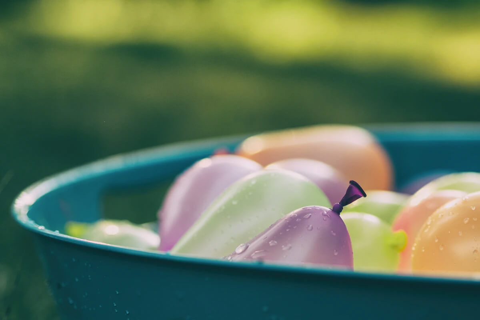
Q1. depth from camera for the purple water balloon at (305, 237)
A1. The depth is 0.357 m.

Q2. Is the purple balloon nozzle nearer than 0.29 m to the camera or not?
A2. Nope.

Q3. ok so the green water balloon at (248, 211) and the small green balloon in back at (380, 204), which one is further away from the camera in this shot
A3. It would be the small green balloon in back.

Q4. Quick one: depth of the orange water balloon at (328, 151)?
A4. It's about 0.610 m away.

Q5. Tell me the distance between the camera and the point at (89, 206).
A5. The camera is 0.564 m from the point at (89, 206).

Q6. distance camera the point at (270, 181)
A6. About 0.413 m from the camera.

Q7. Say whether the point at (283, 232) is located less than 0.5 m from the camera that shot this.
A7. Yep.

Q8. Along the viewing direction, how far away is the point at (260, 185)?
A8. It's roughly 0.412 m from the lens.

